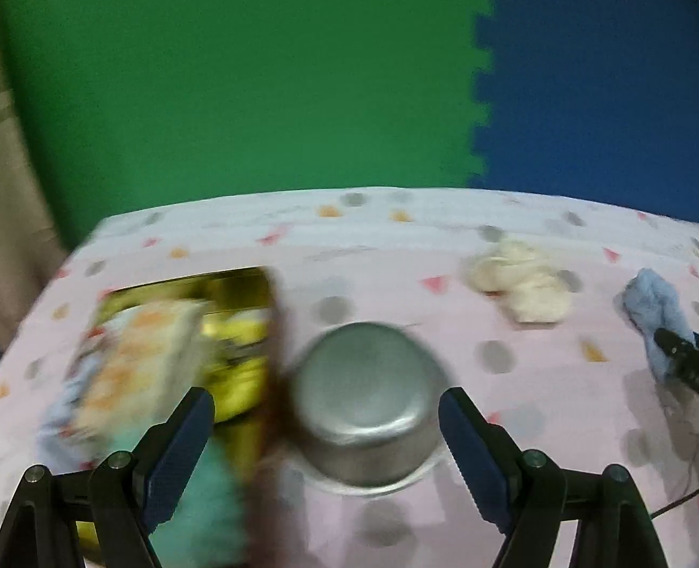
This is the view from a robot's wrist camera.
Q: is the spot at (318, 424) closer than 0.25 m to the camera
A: Yes
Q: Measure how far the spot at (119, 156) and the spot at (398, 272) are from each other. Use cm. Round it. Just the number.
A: 48
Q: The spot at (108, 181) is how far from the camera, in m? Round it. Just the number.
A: 0.45
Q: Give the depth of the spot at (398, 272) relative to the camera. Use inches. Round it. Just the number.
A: 12
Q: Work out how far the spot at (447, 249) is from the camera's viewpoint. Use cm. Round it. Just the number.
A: 33
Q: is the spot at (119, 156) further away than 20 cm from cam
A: Yes
